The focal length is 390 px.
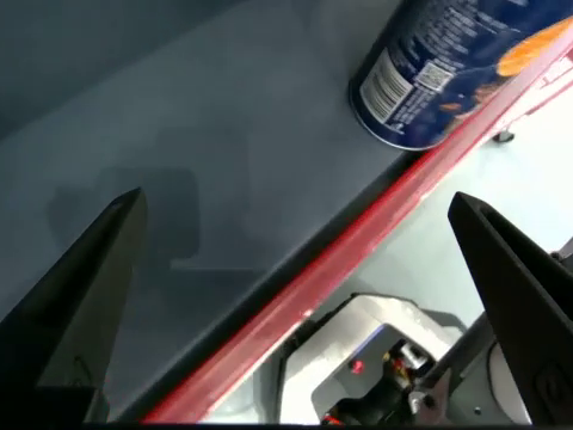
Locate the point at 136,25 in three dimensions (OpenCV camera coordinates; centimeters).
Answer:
(-8.7, -10.9, 22.2)

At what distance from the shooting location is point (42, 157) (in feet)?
0.61

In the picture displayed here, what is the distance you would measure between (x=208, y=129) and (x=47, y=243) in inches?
3.76

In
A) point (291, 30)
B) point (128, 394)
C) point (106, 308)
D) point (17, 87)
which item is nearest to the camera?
point (106, 308)

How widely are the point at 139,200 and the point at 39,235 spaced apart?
8.7 cm

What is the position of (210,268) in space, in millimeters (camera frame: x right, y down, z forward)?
(-36, 25, 181)

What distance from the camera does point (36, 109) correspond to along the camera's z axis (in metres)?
0.19

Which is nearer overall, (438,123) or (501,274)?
(501,274)

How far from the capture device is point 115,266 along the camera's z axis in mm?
102

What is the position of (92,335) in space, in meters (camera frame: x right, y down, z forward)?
(-0.044, 0.027, 0.087)

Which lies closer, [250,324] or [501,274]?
[501,274]

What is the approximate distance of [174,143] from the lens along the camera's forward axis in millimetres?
201

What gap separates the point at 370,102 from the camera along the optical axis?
220 mm

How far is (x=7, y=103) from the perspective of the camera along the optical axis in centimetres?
19.3

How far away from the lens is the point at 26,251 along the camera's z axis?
17.0 cm

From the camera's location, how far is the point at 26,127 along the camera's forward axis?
0.19m

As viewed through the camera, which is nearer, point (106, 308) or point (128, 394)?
point (106, 308)

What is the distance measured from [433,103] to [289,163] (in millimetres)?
79

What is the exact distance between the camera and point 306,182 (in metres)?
0.21

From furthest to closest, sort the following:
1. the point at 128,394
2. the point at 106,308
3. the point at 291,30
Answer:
the point at 291,30 → the point at 128,394 → the point at 106,308

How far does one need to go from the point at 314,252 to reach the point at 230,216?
4.5 centimetres

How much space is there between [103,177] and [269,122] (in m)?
0.09

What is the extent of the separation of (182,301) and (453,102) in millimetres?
164
